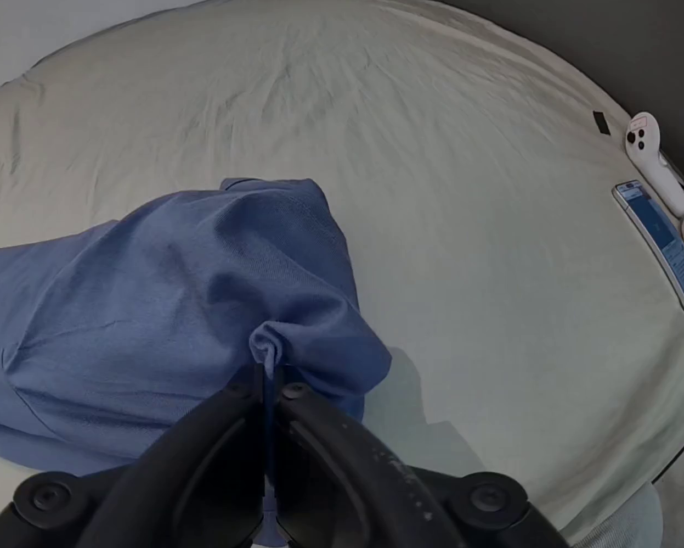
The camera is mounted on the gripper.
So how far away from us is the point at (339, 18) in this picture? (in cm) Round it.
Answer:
Roughly 49cm from the viewpoint.
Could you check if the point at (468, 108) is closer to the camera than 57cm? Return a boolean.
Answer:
true
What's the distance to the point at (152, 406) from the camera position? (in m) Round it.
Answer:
0.12m.
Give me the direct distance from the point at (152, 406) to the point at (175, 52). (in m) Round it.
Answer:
Around 0.61m, point to point.
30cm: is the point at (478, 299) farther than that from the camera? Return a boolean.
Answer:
false
